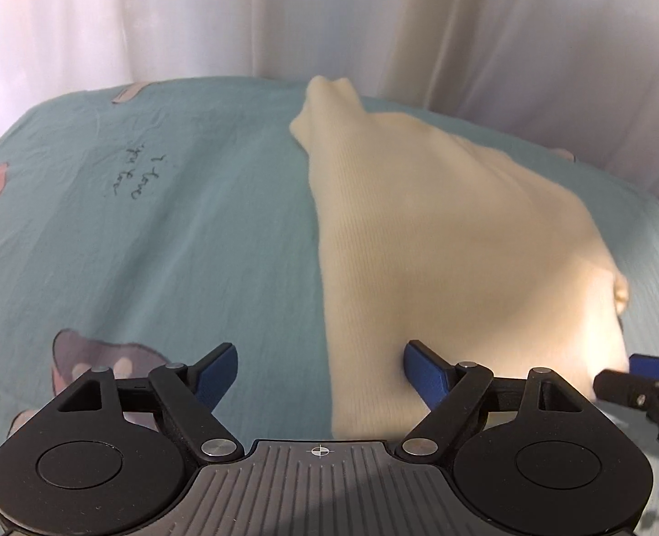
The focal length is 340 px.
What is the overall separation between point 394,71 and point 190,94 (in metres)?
0.26

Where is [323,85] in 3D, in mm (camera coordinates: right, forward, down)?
(-4, 262, -155)

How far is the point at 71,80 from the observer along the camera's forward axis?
37.8cm

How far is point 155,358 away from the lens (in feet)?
0.53

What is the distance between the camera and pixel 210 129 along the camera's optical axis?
30.5 centimetres

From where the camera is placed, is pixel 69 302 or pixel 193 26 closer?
pixel 69 302

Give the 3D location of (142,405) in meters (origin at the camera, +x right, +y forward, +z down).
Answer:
(-0.052, 0.081, 0.039)

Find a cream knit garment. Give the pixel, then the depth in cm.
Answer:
(450,257), 17.6 cm

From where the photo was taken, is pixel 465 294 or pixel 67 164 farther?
pixel 67 164

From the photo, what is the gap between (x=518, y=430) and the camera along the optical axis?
0.06 meters

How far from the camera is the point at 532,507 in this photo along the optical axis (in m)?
0.04

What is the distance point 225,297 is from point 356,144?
125mm

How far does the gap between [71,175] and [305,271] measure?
0.823 feet

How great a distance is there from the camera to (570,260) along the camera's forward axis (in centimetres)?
18.1

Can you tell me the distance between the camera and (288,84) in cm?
38.6

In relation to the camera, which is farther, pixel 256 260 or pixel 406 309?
pixel 256 260

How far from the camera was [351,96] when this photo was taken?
0.859ft

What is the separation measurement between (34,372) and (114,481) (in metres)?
0.16

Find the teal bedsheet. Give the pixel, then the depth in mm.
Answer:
(159, 248), 215 mm
